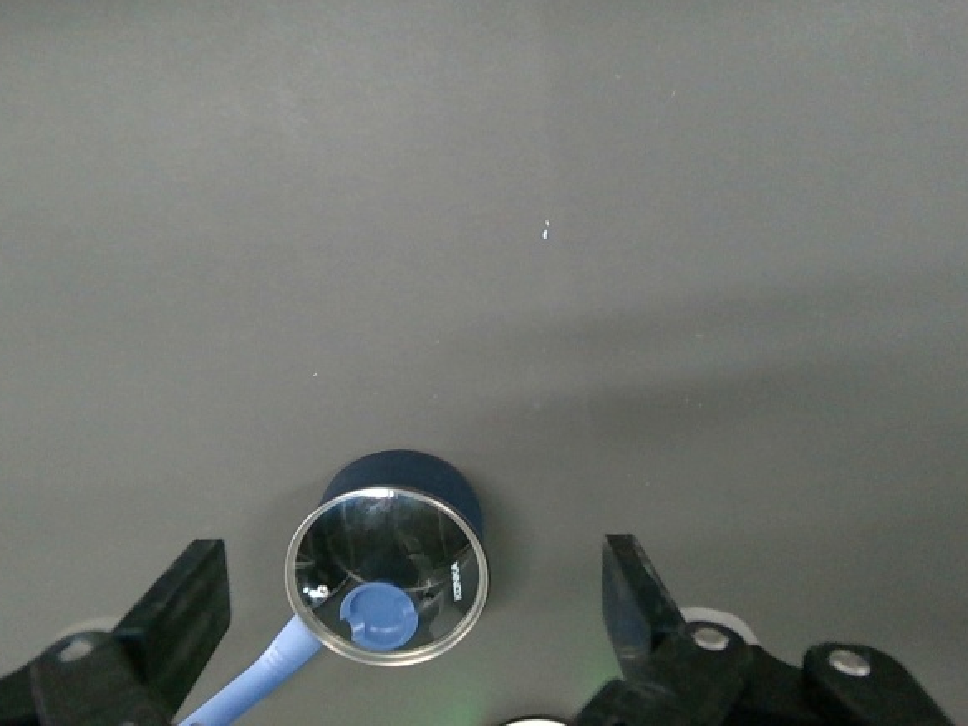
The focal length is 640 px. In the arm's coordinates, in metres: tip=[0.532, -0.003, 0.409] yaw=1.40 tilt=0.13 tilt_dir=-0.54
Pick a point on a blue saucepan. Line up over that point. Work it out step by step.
Blue saucepan: pixel (390, 567)
Where the gripper would land: (468, 307)
Error right in the image ≈ -0.070 m
Error up in the image ≈ -0.218 m
Image right, in the arm's axes = (cos(yaw), sin(yaw)) = (cos(1.40), sin(1.40)) = (0.170, 0.985)
Image up, in the arm's axes = (-sin(yaw), cos(yaw)) = (-0.985, 0.170)
Move = error right × image right + error up × image up = -0.070 × (0.170, 0.985) + (-0.218) × (-0.985, 0.170) = (0.203, -0.106) m
Target = tip + move = (0.532, -0.003) + (0.203, -0.106) = (0.735, -0.109) m
Distance to move = √(0.203² + (-0.106)²) = 0.229 m
Already lined up (within 0.02 m)? 0.229 ≥ 0.02, so no
